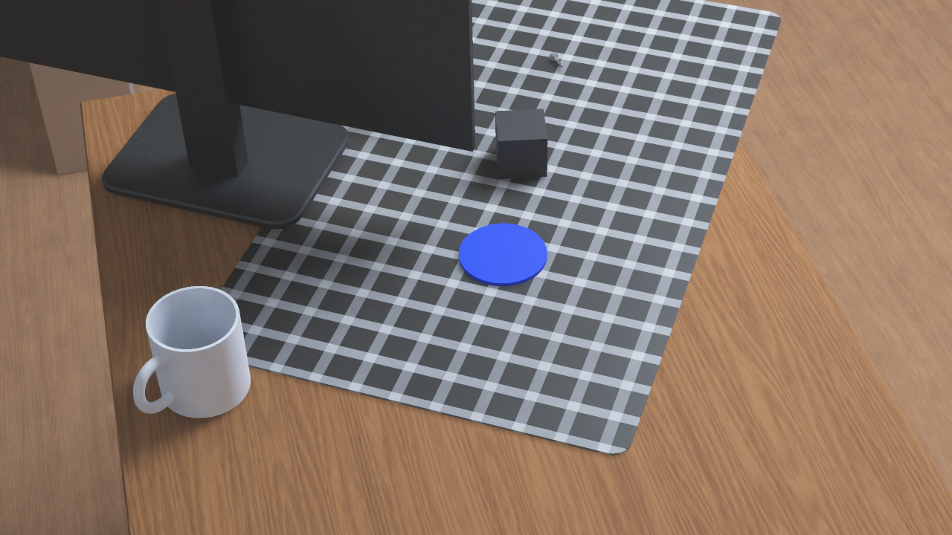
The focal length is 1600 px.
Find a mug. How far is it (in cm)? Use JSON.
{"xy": [199, 370], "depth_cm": 136.3}
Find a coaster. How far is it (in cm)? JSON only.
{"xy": [503, 254], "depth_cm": 154.5}
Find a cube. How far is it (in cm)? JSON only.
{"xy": [521, 143], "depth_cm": 160.4}
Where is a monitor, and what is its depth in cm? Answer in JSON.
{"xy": [264, 67], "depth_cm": 155.3}
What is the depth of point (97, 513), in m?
2.19
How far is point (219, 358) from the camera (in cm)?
136.5
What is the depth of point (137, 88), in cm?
290.3
